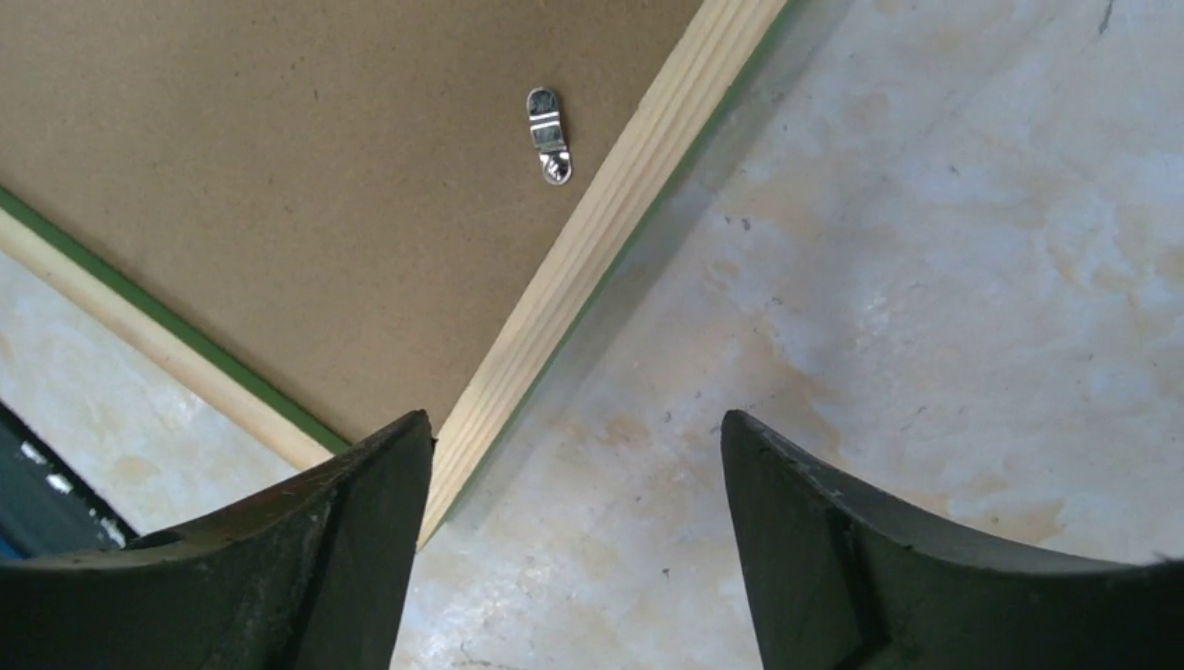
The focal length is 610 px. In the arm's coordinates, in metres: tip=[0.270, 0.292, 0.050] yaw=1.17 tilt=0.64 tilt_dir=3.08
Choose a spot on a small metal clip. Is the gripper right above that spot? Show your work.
Small metal clip: pixel (541, 101)
Where the gripper would land: (607, 376)
Error right in the picture ≈ -0.014 m
Error up in the picture ≈ 0.077 m
Picture right, in the arm's axes = (cos(yaw), sin(yaw)) = (cos(1.17), sin(1.17)) = (0.390, 0.921)
Picture up, in the arm's axes = (-sin(yaw), cos(yaw)) = (-0.921, 0.390)
Move = error right · picture right + error up · picture up = -0.014 · (0.390, 0.921) + 0.077 · (-0.921, 0.390) = (-0.076, 0.017) m
Goal = tip + move = (0.270, 0.292) + (-0.076, 0.017) = (0.194, 0.309) m
Distance to move = √((-0.076)² + 0.017²) = 0.078 m
Lined up (within 0.02 m)? 0.078 ≥ 0.02, so no
